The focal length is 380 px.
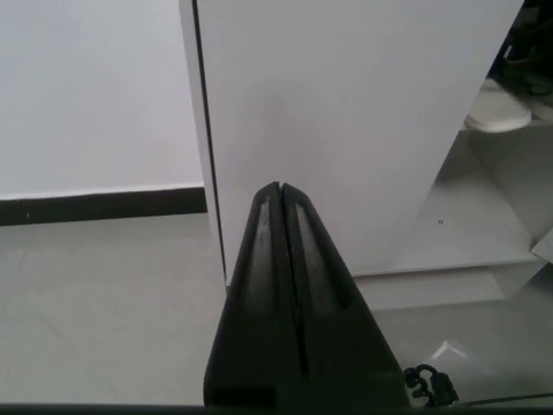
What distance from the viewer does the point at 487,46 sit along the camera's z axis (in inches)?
13.36

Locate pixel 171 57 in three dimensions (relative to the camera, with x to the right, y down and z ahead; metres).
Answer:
(-0.170, -0.240, 0.588)

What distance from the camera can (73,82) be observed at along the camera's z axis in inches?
23.33

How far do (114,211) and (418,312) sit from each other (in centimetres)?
65.5

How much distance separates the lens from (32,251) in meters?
0.74

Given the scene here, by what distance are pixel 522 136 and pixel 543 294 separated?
337mm

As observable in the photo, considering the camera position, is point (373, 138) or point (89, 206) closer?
point (373, 138)

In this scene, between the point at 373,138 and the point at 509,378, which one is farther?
the point at 509,378

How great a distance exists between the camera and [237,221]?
1.504 ft

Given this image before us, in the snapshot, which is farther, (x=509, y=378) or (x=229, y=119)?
(x=509, y=378)

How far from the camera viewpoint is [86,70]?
58.3 centimetres

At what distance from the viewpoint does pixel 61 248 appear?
75.1cm

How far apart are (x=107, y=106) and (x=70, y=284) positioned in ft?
1.16

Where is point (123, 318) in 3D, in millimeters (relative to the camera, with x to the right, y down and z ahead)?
(-287, 208, 675)

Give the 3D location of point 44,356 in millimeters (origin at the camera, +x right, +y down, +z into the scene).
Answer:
(-410, 263, 621)

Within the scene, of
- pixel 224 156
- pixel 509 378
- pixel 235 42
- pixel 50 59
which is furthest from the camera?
pixel 509 378

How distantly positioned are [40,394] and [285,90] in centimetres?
62.6

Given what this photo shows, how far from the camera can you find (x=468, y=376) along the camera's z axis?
669 mm

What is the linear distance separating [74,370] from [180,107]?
493 mm

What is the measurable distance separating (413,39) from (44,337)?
28.67 inches

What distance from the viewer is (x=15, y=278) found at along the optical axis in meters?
0.70

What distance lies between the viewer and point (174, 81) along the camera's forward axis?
61.8 cm

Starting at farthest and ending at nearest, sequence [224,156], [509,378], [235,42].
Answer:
[509,378] > [224,156] > [235,42]
